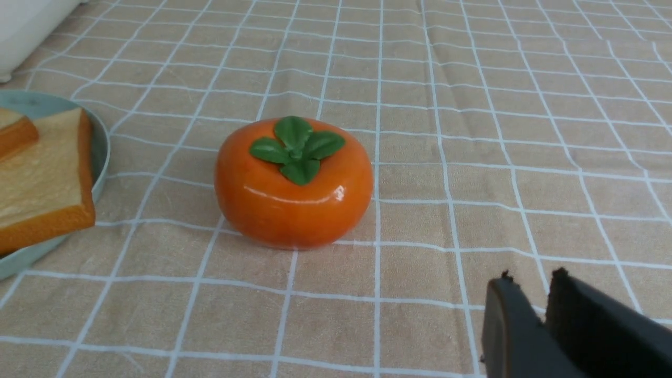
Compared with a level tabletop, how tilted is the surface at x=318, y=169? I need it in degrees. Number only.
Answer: 14
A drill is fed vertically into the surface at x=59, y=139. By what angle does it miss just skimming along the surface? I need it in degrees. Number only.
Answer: 82
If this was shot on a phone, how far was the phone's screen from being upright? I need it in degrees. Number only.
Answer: 42
